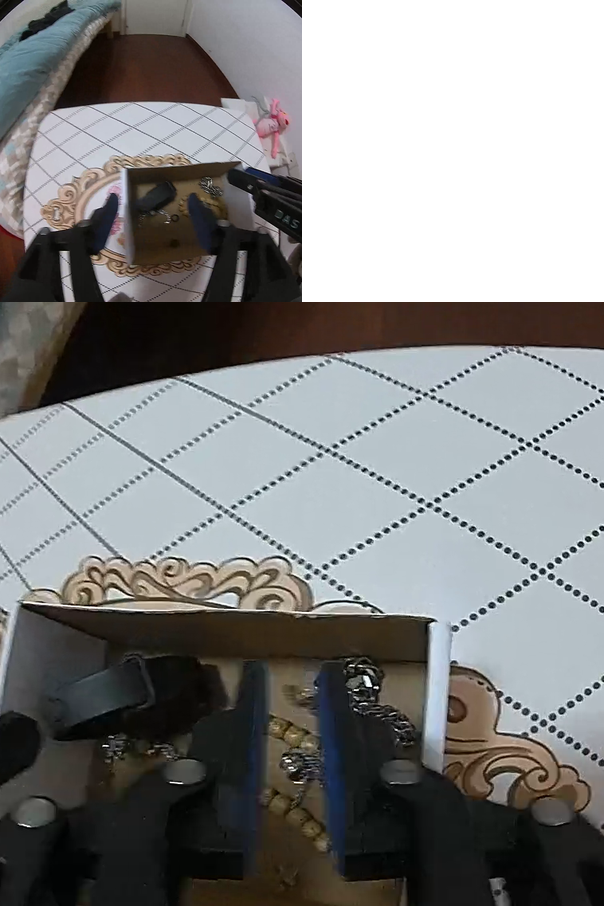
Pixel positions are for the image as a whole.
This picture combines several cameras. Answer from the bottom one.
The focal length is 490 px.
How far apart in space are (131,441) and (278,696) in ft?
0.612

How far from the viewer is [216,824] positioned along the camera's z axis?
73 millimetres

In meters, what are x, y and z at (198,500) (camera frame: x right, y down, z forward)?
(-0.056, -0.056, 0.258)

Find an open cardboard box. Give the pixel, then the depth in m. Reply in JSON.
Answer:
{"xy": [439, 696], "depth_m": 0.133}

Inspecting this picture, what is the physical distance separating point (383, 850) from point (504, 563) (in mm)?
165

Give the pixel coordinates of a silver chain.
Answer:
(375, 696)

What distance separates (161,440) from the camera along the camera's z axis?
0.912 ft

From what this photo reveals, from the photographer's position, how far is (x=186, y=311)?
952 mm

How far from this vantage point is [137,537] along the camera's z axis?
0.262 metres

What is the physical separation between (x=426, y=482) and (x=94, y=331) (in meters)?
1.181

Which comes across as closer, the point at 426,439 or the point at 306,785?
the point at 306,785

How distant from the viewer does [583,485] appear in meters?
0.201

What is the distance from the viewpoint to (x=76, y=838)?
0.220 ft

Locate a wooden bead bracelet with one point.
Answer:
[285, 800]

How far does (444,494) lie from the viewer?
22.0 centimetres

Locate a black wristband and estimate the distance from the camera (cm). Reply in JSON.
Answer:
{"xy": [134, 687], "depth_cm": 18.5}

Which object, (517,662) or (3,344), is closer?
(517,662)

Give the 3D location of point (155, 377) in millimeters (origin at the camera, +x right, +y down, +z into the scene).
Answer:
(-305, -466, 912)

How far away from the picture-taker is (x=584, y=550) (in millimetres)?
194

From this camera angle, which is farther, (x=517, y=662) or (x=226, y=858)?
(x=517, y=662)

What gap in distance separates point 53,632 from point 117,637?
0.031 meters
